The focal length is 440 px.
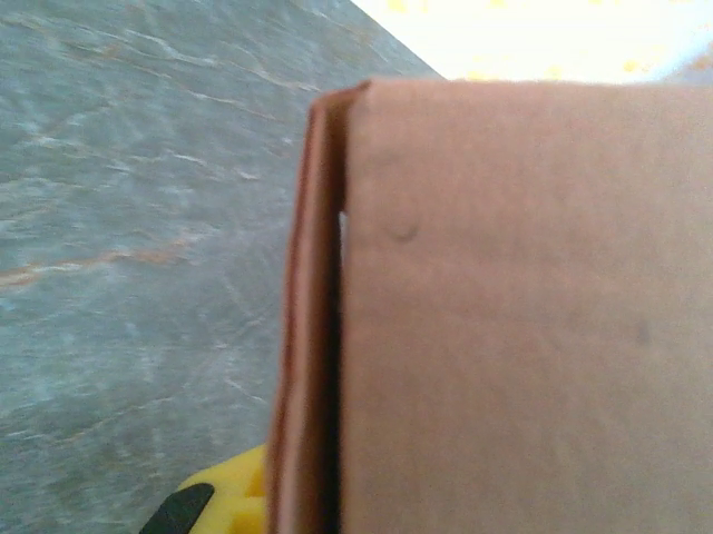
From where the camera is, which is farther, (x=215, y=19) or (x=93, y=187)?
(x=215, y=19)

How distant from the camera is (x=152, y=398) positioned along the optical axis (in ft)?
0.50

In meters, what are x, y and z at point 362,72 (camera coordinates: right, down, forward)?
(0.009, -0.150, 0.335)

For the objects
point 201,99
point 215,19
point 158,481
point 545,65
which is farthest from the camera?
point 545,65

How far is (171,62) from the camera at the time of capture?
0.20 metres

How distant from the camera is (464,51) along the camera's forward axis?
0.44m

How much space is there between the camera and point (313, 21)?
12.10 inches

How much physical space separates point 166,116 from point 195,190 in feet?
0.12

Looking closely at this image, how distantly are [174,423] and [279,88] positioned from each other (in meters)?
0.19

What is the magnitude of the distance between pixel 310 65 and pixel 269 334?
18.7 centimetres

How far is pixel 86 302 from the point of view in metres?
0.15

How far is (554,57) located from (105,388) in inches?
20.23

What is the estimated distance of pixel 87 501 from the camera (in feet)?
0.42

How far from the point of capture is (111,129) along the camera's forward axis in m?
0.17

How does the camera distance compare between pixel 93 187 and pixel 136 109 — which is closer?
pixel 93 187

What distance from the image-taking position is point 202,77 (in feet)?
0.70

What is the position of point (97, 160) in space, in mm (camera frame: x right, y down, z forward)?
(-95, -40, 163)

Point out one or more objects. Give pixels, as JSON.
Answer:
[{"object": "card", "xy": [524, 312]}]
